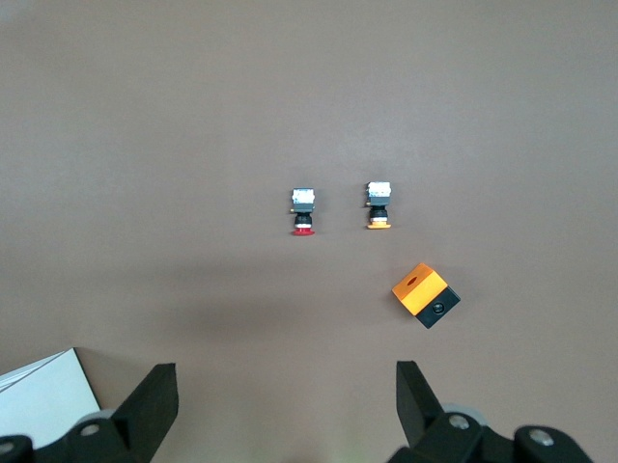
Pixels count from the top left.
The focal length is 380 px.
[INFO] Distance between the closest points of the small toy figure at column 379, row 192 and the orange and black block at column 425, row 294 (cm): 7.9
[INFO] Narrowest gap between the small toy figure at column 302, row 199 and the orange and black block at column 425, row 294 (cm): 16.2
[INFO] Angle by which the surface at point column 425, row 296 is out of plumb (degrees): 85
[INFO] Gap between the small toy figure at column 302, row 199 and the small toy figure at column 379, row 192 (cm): 8.7
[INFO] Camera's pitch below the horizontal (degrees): 84
